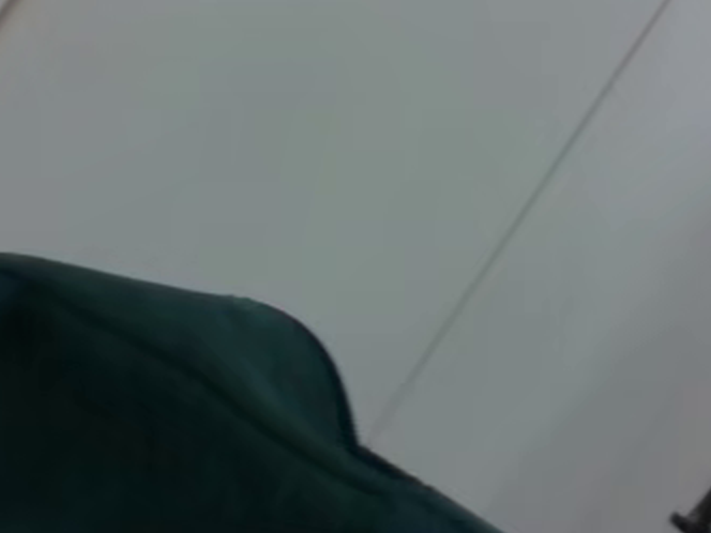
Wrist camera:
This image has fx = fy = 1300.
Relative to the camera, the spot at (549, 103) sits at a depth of 73 centimetres.
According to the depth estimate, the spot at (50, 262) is 50 centimetres from the camera.
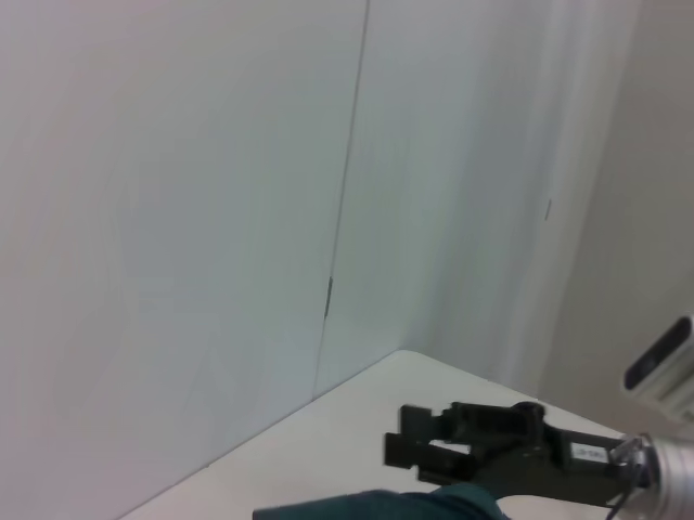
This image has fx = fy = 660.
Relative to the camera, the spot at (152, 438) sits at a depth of 52 centimetres.
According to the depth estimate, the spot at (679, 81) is 146 centimetres from the camera.
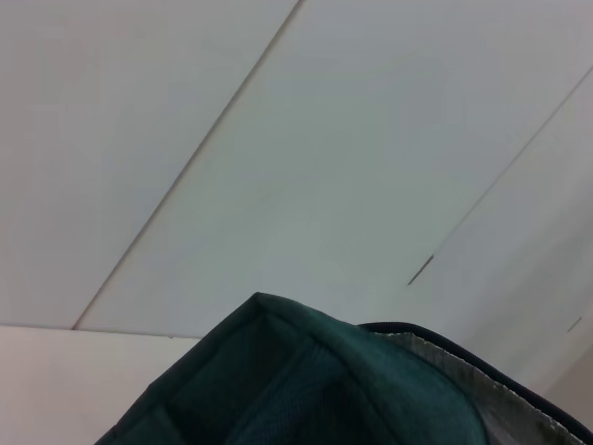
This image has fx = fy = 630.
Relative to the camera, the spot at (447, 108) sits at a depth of 52 centimetres.
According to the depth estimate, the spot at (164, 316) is 48 centimetres from the camera.
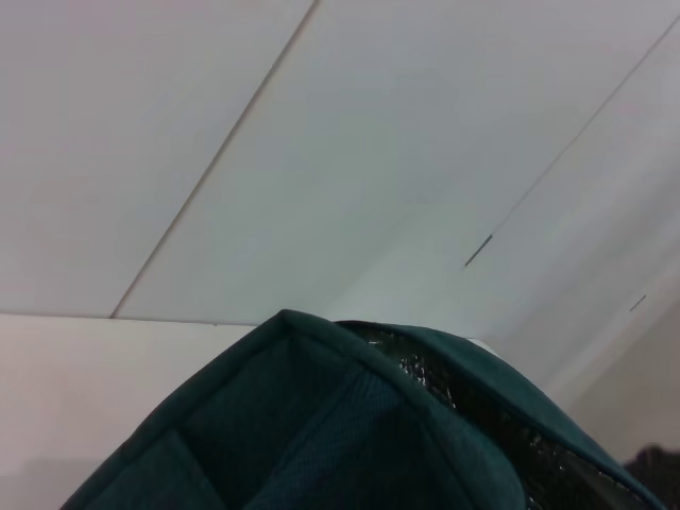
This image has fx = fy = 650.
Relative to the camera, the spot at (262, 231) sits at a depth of 44 centimetres.
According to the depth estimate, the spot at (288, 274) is 50 centimetres from the camera.
